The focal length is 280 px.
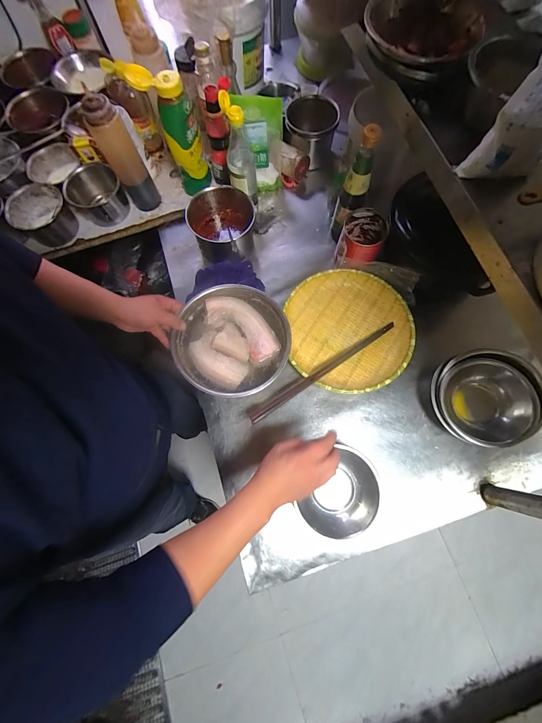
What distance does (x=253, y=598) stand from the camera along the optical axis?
1.248 meters

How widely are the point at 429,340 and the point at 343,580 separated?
112.4 cm

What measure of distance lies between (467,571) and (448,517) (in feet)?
3.195

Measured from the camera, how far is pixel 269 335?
0.601 metres

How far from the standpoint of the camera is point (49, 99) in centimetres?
73.0

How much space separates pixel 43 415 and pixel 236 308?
433 millimetres

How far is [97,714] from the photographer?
113.1 cm

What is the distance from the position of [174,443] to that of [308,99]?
1.360 metres

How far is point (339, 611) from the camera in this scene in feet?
3.927

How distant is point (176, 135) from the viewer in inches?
24.05

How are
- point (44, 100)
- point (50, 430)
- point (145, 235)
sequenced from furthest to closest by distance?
point (145, 235)
point (44, 100)
point (50, 430)

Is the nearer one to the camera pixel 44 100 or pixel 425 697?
pixel 44 100

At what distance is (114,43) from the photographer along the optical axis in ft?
2.524

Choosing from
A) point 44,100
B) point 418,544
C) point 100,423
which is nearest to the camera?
point 100,423

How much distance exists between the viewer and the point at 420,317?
2.456ft

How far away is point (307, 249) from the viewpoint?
0.741 meters

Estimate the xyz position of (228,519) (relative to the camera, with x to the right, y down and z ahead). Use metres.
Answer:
(-0.061, 0.225, 0.399)

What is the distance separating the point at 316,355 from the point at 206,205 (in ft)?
1.522

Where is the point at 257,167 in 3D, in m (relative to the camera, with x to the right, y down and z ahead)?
(-0.034, -0.498, 0.720)

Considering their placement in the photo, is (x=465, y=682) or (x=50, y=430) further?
(x=465, y=682)

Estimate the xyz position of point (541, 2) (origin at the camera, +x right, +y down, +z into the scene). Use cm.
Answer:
(73.1, -97.1, 75.7)

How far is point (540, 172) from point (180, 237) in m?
0.747

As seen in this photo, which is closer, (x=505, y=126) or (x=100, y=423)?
(x=100, y=423)
